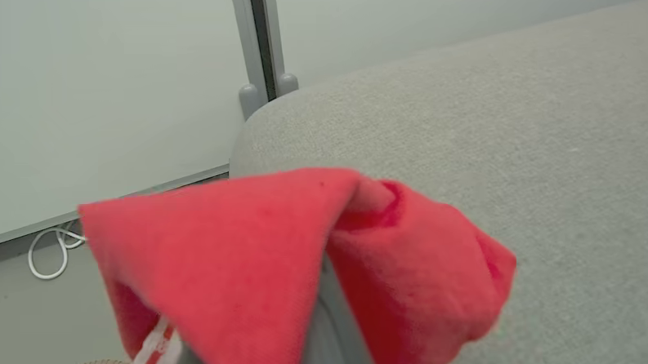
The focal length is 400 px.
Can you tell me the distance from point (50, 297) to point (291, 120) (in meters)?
0.622

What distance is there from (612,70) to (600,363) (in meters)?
0.322

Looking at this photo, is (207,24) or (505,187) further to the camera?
(207,24)

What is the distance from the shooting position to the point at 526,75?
41.9 centimetres

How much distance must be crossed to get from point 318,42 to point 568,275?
644 millimetres

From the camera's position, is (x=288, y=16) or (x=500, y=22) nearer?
(x=288, y=16)

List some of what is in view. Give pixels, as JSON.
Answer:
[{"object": "red garment", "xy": [248, 264]}]

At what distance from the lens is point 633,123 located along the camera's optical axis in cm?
33.8

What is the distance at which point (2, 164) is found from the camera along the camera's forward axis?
65.3 centimetres

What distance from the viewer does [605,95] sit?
0.373m

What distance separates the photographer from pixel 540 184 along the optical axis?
0.292 meters

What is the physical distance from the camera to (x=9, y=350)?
61.3 centimetres

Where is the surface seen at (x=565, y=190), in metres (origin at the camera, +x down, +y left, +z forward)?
(0.006, -0.163, 0.286)

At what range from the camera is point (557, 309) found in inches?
8.77

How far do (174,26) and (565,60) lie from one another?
1.843 ft

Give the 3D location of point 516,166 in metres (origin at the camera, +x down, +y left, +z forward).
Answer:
(-0.012, -0.141, 0.310)

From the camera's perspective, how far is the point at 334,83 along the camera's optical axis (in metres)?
0.483

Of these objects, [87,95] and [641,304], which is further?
[87,95]
